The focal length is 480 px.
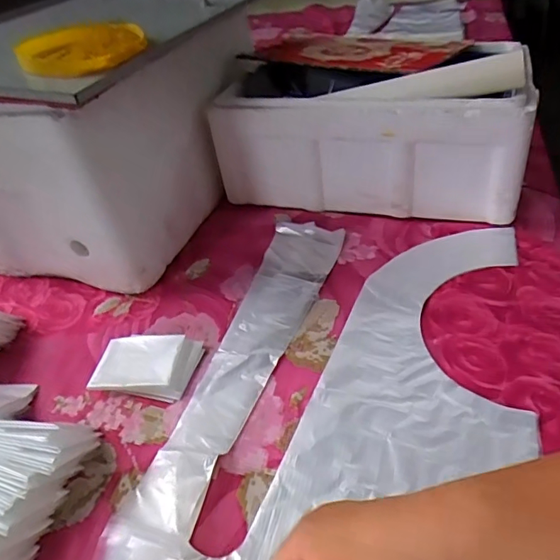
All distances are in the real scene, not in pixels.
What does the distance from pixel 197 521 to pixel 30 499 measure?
125 mm

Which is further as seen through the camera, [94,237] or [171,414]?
[94,237]

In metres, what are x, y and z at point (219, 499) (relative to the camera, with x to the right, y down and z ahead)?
(-0.048, 0.175, 0.391)

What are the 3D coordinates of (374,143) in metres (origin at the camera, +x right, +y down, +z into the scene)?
(0.113, -0.163, 0.567)

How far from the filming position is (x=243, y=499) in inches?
15.21

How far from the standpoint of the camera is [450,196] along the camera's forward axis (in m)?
0.583

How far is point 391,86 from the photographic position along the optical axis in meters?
0.549

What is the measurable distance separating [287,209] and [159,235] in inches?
7.30

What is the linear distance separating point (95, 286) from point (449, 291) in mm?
420

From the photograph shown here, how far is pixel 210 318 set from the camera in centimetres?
54.1

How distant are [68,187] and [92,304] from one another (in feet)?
0.504

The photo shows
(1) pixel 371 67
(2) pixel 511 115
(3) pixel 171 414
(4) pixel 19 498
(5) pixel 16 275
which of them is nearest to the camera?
(4) pixel 19 498

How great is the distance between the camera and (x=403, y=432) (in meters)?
0.407

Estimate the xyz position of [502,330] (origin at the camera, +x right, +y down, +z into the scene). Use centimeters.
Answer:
(22.1, 5.0, 47.2)

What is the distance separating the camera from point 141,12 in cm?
74.1

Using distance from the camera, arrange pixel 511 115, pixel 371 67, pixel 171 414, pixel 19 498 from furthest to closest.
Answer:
pixel 371 67, pixel 511 115, pixel 171 414, pixel 19 498

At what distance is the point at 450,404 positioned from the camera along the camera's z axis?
0.417m

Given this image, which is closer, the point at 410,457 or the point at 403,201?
the point at 410,457

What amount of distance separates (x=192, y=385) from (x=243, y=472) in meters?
0.109

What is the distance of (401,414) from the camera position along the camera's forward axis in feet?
1.377

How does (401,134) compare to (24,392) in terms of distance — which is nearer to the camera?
(24,392)

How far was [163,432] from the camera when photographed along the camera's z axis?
1.457 feet

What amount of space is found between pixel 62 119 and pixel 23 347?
26.0cm
